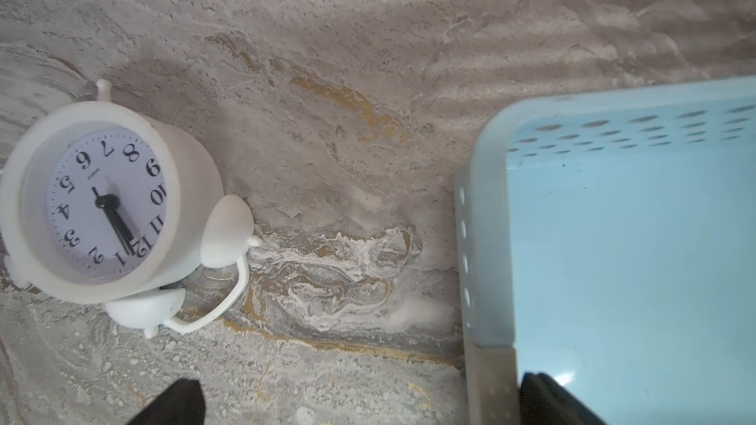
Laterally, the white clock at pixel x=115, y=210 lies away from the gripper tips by 11.6 cm to the left.
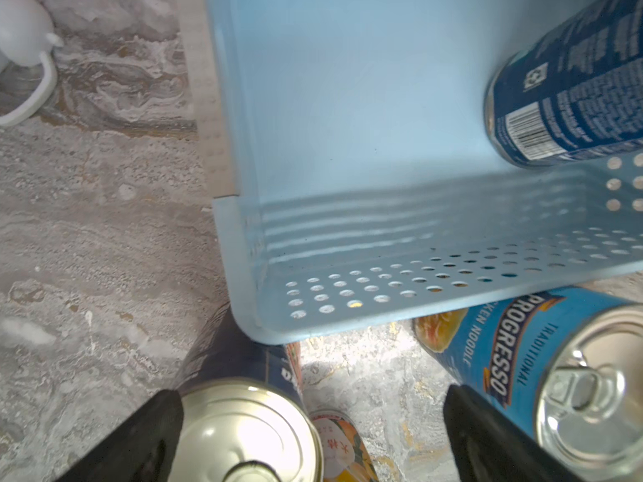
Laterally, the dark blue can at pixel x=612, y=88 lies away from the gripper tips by 14.1 cm to the right.
